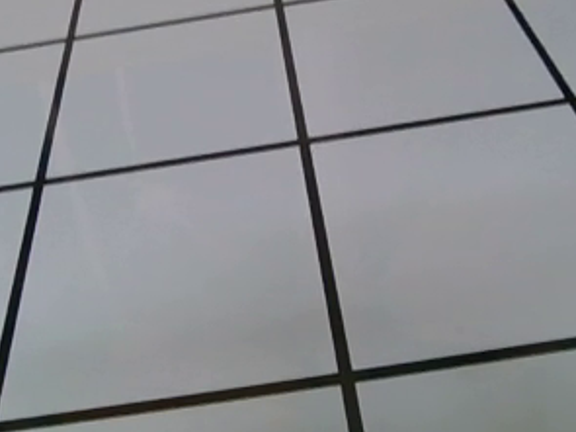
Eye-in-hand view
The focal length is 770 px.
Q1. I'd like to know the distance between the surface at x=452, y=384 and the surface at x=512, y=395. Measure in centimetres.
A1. 1.6 cm

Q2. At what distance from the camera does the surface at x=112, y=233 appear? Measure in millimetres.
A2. 266 mm

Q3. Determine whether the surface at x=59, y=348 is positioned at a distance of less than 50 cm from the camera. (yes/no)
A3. Yes

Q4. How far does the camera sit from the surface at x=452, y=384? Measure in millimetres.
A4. 213 mm

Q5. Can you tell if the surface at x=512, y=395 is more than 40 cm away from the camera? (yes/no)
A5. No

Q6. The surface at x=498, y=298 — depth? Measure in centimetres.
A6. 23.1 cm

